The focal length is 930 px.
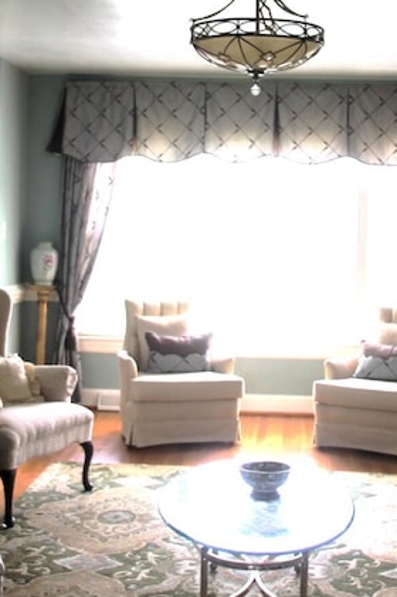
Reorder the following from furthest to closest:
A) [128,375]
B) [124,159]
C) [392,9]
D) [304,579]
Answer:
1. [124,159]
2. [128,375]
3. [392,9]
4. [304,579]

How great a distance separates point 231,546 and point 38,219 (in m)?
4.59

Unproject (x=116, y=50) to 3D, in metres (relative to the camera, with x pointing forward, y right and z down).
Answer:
(6.23, -0.56, -1.69)

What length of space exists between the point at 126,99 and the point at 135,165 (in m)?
0.55

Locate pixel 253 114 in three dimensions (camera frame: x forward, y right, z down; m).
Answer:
(7.17, 0.42, -1.44)

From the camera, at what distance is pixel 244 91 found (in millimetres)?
7177

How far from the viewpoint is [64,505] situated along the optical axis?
5.16 metres

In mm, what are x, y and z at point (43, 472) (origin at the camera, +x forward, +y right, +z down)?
(5785, -925, 1030)

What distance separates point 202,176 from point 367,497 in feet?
10.3

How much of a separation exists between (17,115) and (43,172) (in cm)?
52

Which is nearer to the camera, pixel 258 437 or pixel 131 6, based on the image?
pixel 131 6

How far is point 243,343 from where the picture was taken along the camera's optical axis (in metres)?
7.50

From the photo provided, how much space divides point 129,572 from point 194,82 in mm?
4164

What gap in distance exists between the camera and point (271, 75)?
7040mm

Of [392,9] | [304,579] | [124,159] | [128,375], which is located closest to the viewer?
[304,579]

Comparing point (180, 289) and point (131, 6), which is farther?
point (180, 289)

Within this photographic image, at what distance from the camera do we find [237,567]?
355 centimetres

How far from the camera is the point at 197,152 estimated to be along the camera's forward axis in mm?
7223

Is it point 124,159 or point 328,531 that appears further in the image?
point 124,159

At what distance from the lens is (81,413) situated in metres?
5.30

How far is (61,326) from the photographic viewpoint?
748 centimetres

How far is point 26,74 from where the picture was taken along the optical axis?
7.31m

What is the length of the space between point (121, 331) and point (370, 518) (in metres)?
3.11
